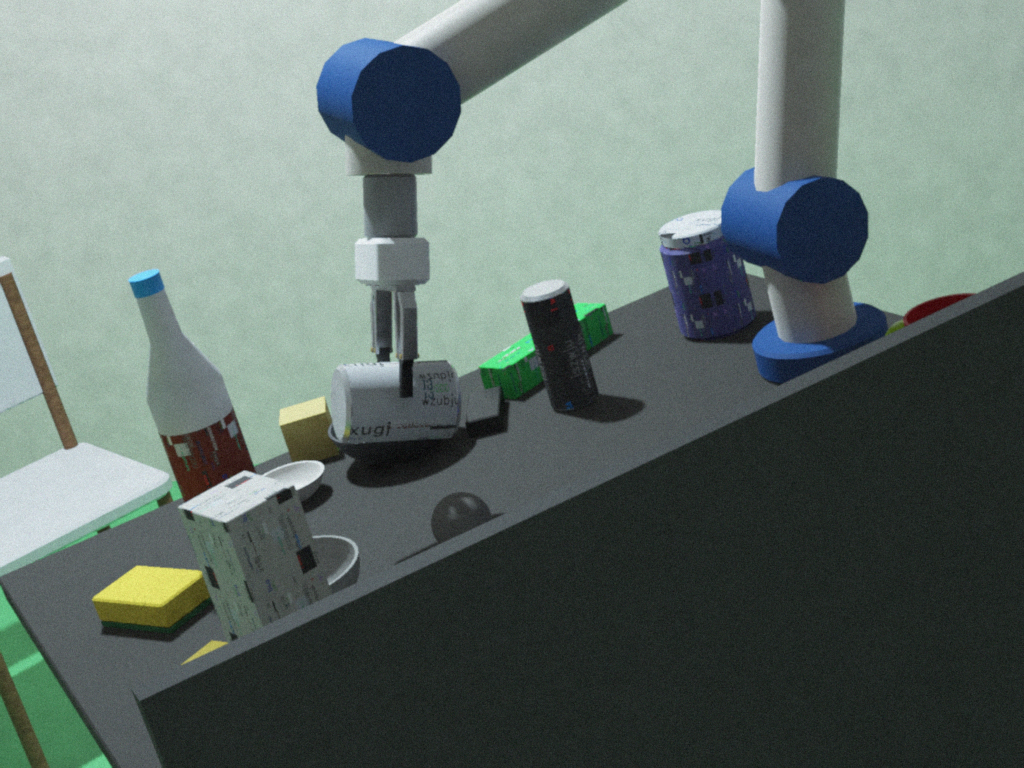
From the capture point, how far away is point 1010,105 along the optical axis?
13.125ft

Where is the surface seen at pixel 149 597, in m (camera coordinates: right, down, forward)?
(-0.340, 0.200, 1.736)

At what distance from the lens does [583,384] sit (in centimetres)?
195.6

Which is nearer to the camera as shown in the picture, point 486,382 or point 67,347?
point 486,382

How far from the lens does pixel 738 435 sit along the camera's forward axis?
1.18m

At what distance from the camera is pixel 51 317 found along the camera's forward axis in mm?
4481

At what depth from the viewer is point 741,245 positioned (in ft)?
6.14

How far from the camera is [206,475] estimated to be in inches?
70.31

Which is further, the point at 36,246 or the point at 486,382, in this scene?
the point at 36,246

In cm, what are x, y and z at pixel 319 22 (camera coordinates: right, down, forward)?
(-42.9, -80.5, 412.2)

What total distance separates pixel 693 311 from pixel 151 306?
2.011 feet

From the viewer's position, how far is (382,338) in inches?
69.85

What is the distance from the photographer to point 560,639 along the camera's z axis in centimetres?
115.2

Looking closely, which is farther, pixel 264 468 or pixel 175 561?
pixel 264 468

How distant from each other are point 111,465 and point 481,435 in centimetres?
160.2

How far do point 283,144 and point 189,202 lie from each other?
274 mm

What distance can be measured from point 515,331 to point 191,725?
10.855 feet
